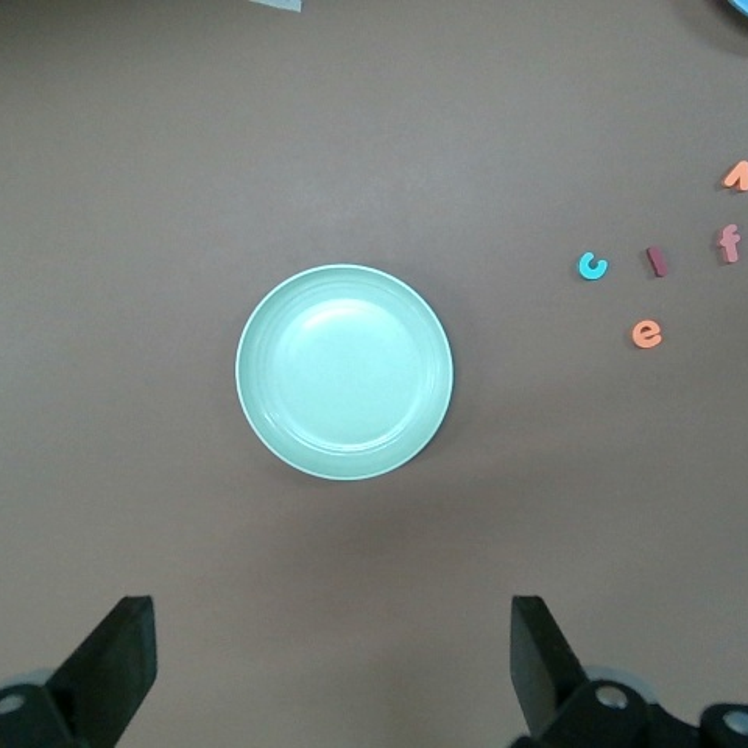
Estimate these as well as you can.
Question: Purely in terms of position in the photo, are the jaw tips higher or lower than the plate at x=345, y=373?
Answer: lower

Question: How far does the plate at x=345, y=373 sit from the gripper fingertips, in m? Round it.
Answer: 0.41

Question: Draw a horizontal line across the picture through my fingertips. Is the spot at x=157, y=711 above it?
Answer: no

